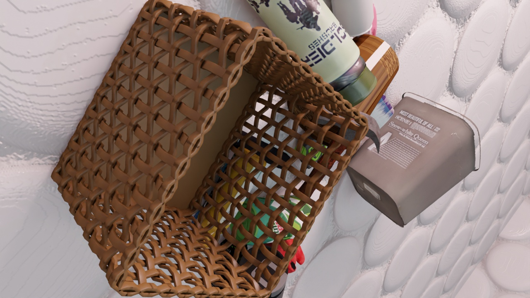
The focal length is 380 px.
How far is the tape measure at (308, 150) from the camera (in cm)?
72.2
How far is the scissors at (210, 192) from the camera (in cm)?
63.6
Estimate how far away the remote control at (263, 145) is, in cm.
65.8
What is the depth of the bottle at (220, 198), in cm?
60.6
